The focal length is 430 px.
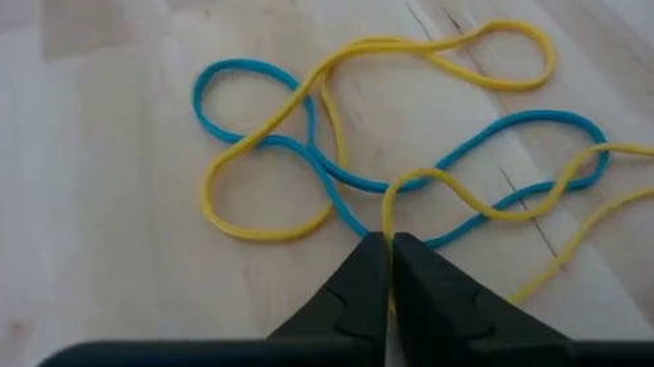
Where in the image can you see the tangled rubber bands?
[378,186]

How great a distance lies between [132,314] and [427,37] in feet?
0.416

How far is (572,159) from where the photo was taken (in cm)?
12.6

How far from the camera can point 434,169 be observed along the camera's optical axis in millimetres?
122

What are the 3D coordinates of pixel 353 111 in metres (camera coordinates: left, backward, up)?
(-0.008, -0.135, 0.023)

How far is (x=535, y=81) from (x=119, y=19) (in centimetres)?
14.7

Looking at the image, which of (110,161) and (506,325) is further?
(110,161)

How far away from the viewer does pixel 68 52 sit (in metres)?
0.148

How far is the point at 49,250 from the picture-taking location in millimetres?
113

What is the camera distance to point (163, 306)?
0.106 metres

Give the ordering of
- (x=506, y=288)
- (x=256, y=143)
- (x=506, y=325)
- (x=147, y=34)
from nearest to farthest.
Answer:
(x=506, y=325) < (x=506, y=288) < (x=256, y=143) < (x=147, y=34)

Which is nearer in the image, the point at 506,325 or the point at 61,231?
the point at 506,325

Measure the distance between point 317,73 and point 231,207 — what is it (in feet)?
0.173

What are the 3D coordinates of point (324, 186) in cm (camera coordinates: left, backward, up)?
(0.1, -12.2, -0.1)

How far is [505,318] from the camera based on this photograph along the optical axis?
0.062 metres

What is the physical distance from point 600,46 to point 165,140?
0.154 metres

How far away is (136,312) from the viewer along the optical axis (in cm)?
10.6

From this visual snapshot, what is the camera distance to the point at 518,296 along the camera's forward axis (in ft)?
0.346
